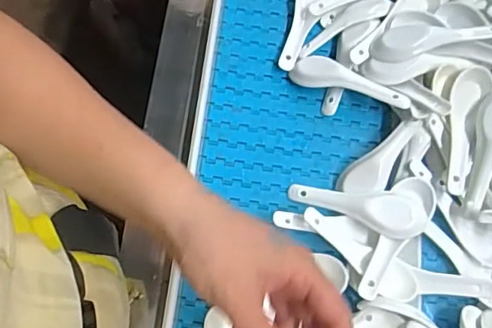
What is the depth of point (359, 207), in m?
0.48
